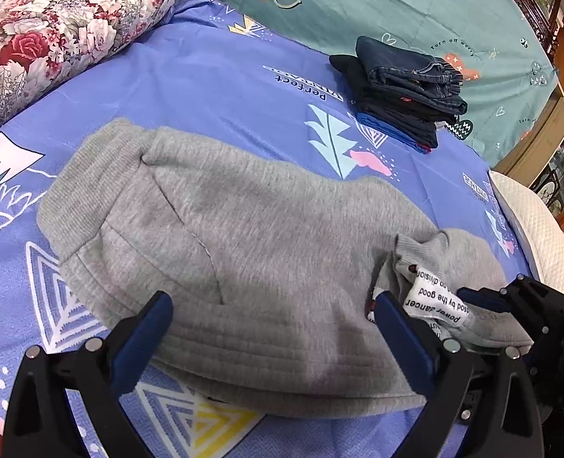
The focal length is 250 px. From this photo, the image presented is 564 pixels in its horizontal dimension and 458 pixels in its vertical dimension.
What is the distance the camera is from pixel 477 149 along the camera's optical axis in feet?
2.440

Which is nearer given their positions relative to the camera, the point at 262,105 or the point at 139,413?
the point at 139,413

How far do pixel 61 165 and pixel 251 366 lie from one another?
23.3cm

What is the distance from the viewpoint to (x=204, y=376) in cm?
10.3

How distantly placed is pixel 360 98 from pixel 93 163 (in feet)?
1.490

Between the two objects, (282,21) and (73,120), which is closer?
(73,120)

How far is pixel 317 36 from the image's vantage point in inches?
20.66

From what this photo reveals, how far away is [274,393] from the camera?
111 mm

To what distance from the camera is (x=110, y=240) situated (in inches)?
4.40

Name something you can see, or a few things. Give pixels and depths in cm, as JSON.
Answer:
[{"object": "blue sheet", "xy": [223, 85], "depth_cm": 33.5}]

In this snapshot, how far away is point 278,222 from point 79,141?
8.70 inches

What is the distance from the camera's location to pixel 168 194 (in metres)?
0.137

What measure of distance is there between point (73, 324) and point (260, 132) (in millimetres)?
288

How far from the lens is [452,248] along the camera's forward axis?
20.6 centimetres

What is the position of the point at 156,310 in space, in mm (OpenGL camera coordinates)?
(-50, -34, -89)

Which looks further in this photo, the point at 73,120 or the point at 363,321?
the point at 73,120

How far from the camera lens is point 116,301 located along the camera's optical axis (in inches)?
4.09

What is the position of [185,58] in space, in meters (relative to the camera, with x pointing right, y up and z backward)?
(-0.168, 0.300, -0.344)
